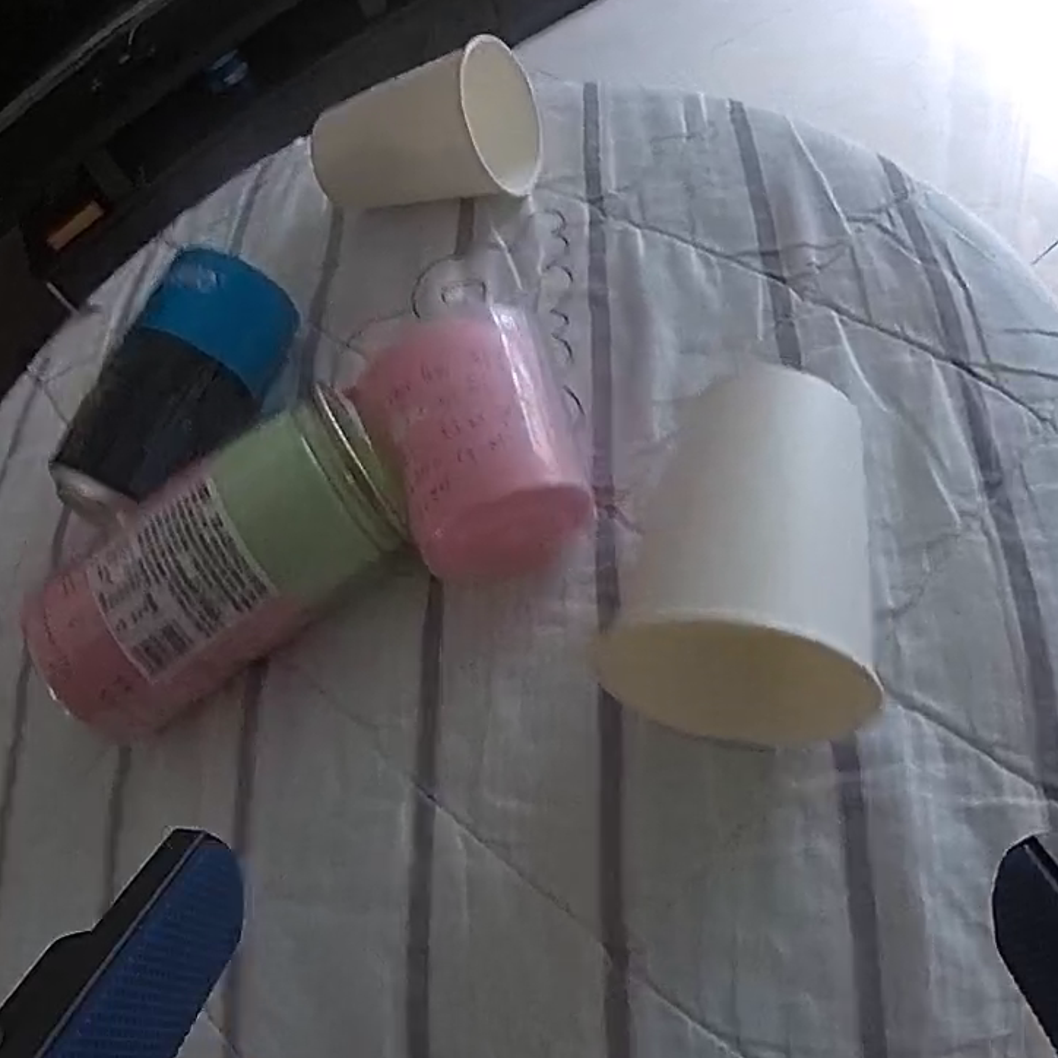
Q: Which horizontal direction in the image must a gripper holding the pink cup located at <462, 393> go to deliver it to the white paper cup located at <746, 605>, left or right? Answer in JSON.
A: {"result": "right"}
Q: Which would be the incorrect pick if the instruction was 'take the one on the right in this view', the white paper cup located at <746, 605> or the pink cup located at <462, 393>? Answer in JSON.
A: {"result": "the pink cup"}
